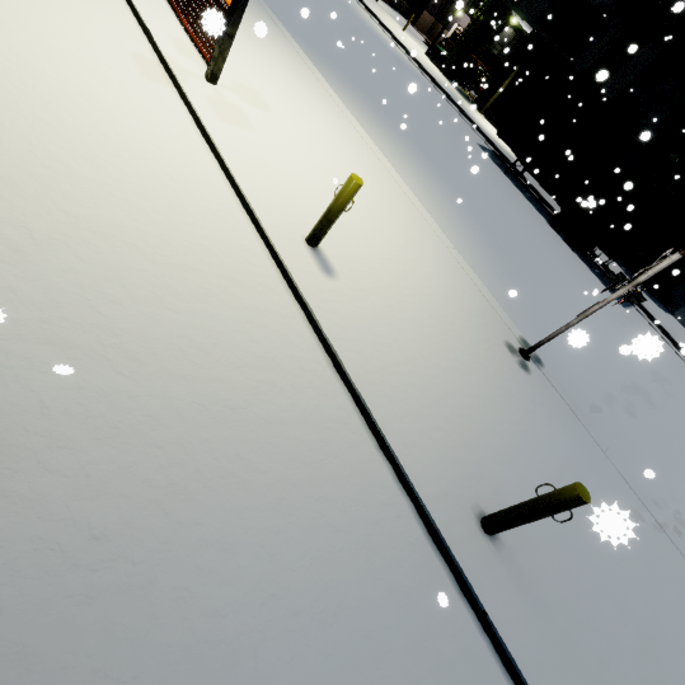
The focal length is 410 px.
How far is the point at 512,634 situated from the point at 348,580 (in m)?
1.82

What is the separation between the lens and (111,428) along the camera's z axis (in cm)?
304

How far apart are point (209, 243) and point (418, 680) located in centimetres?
481

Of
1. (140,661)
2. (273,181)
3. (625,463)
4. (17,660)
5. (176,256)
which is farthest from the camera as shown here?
(625,463)

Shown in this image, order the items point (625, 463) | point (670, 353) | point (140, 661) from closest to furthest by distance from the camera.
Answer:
1. point (140, 661)
2. point (625, 463)
3. point (670, 353)

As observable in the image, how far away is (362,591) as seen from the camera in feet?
11.4

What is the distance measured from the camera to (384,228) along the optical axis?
7803 millimetres

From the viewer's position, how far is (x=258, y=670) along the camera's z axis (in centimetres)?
273

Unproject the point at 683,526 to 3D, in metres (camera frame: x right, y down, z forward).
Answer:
(6.75, 3.66, 8.40)

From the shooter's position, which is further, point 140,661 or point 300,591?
point 300,591

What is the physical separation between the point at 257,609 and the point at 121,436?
163 centimetres

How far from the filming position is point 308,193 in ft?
22.4

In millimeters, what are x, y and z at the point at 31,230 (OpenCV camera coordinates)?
(-2842, -1022, 3580)

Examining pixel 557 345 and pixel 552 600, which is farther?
pixel 557 345

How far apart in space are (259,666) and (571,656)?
3.40 meters

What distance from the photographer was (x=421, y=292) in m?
7.11

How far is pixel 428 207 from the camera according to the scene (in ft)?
35.8

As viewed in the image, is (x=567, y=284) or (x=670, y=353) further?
(x=670, y=353)

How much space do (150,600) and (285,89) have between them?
9850mm

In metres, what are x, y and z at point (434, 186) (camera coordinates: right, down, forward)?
(2.73, -4.73, 12.40)

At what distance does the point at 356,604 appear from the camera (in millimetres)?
3392

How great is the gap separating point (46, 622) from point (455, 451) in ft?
13.8

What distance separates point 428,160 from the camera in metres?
13.8
